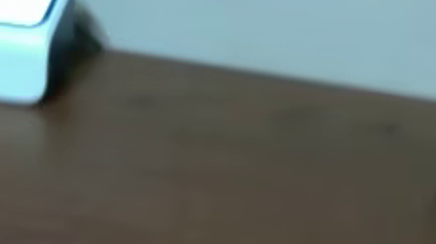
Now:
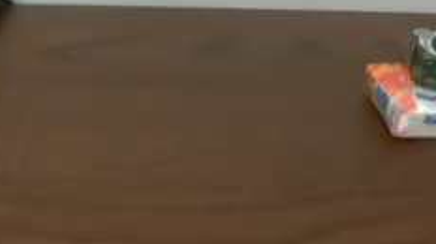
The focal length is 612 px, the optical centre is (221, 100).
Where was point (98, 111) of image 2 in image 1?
[176, 166]
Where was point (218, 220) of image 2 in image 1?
out of view
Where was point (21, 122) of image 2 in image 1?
[103, 167]
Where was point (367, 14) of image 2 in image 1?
out of view
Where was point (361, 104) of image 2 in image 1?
[435, 197]
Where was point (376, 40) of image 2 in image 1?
out of view
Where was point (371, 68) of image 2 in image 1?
out of view
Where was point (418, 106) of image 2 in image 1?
out of view
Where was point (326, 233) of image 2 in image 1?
out of view
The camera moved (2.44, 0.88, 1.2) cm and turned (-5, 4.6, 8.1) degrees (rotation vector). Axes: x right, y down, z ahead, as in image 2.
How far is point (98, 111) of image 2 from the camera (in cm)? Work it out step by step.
Match in image 1: (176, 166)
Lens distortion: small
With the camera's turn undone = (176, 166) rotated by (5, -4.6, -8.1) degrees = (133, 122)
Shift in x = 133 - 98 = 35 px
Pixels from centre = 133 - 221 = -88 px
Depth = (focal length * move right - pixels from centre * move ahead) / shift = (612 * 2.44 - (-88) * 1.2) / 35 = (1493.28 - (-105.6)) / 35 = 1598.88 / 35 = 45.7 cm
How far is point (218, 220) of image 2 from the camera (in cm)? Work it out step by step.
Match in image 1: out of view, so can't triangulate
Depth by eye ~ 35.5 cm
